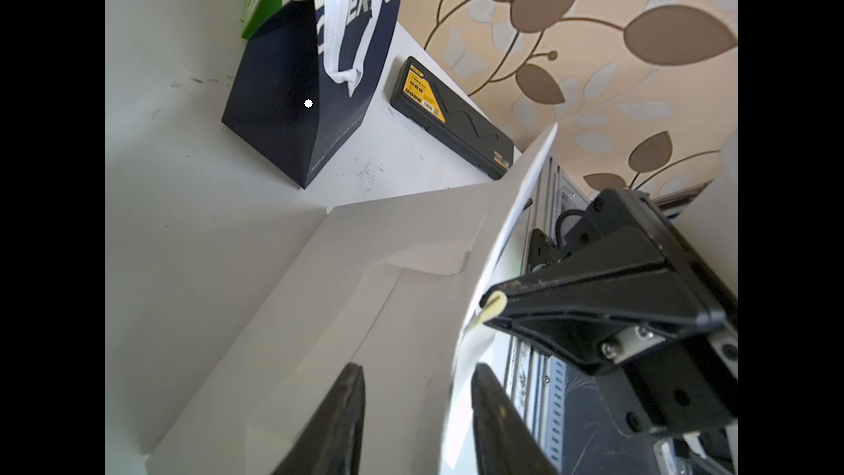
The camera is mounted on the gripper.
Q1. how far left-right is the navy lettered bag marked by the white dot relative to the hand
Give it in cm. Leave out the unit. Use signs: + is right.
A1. -8.4

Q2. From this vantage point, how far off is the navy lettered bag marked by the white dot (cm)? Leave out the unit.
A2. 22.5

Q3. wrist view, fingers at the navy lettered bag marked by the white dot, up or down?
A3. up

